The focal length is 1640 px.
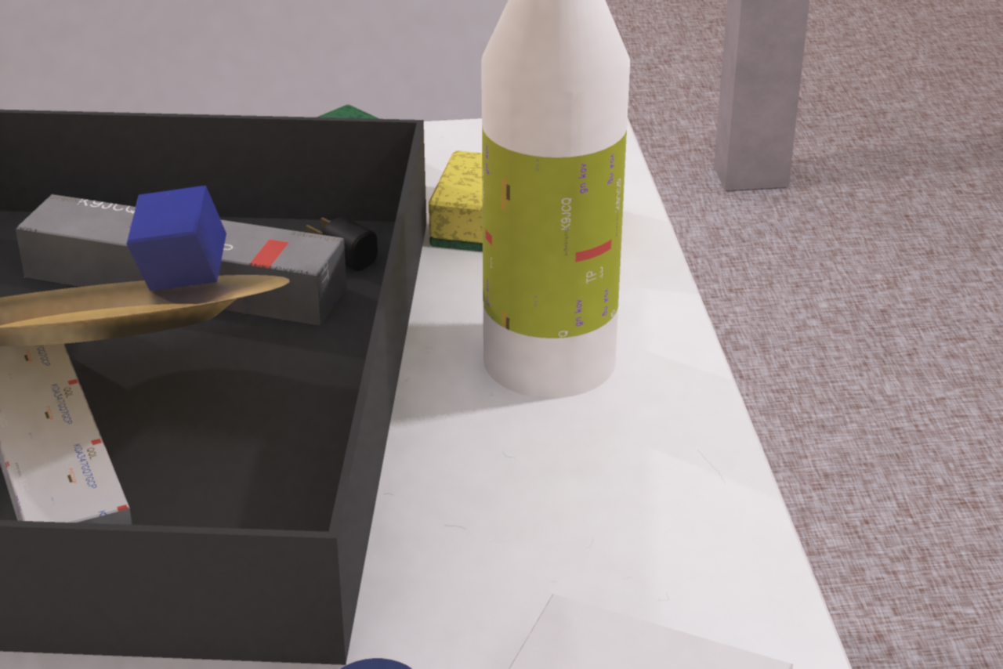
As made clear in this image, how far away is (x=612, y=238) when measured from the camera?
2.868 feet

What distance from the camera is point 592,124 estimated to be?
823 mm

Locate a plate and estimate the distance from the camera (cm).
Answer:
(119, 305), 90.6 cm

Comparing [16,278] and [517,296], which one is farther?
[16,278]

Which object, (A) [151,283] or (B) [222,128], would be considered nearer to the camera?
(A) [151,283]

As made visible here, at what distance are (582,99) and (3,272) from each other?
411 mm

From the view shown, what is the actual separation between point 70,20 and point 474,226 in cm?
53.2

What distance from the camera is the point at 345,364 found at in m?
0.934

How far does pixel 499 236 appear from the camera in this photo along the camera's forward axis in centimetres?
86.9

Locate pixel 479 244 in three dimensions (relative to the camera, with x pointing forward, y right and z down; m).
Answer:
(1.040, -0.014, -0.057)

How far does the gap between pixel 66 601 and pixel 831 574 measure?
1.249 meters

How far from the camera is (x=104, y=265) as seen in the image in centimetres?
98.7

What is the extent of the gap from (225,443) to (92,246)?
0.184m

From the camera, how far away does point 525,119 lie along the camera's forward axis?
0.821 meters

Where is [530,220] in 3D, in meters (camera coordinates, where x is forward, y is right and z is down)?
(0.851, 0.015, -0.059)

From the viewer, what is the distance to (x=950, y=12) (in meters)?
3.166

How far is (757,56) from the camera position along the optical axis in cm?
244.3

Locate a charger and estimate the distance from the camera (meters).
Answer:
[354, 241], 1.003 meters

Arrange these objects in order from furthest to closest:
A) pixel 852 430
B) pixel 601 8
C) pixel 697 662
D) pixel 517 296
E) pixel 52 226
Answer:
pixel 852 430 > pixel 52 226 > pixel 517 296 > pixel 601 8 > pixel 697 662
